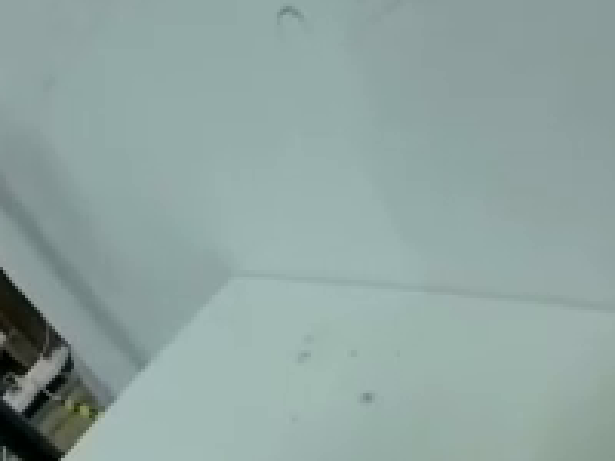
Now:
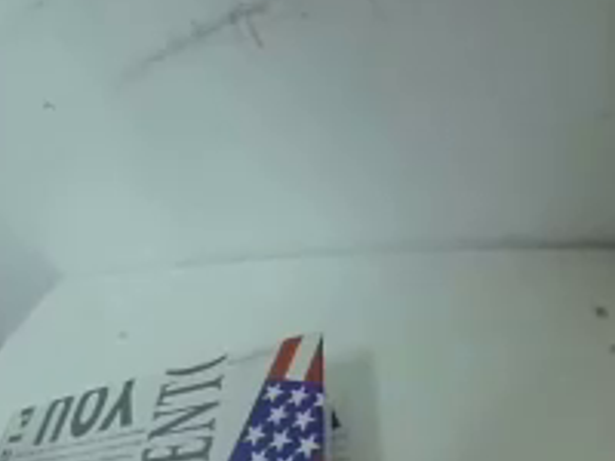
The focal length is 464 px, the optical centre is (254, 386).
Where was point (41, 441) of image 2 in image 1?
out of view
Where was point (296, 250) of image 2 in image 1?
out of view
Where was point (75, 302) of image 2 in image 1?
[263, 319]
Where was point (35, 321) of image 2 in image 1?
[200, 335]
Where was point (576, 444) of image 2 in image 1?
out of view
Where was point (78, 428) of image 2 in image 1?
out of view
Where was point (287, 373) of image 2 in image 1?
out of view
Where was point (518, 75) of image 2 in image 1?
out of view
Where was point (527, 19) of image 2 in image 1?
out of view
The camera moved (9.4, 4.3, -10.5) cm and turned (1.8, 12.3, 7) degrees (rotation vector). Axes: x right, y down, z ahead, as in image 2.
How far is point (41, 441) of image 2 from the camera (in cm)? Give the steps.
Match in image 1: out of view, so can't triangulate
Depth ≈ 20.3 cm
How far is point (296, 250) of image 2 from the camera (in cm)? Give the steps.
Match in image 1: out of view, so can't triangulate
Depth ≈ 27.1 cm
